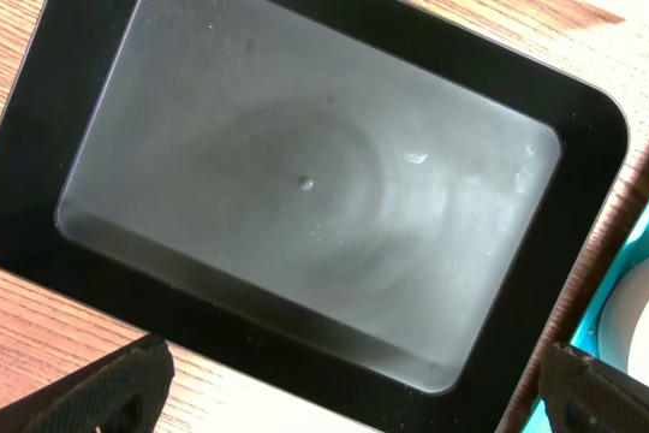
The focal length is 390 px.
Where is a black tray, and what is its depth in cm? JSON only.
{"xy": [252, 326], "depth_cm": 22.4}
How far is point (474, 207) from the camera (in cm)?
22.0
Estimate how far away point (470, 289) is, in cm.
22.3
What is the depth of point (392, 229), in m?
0.222
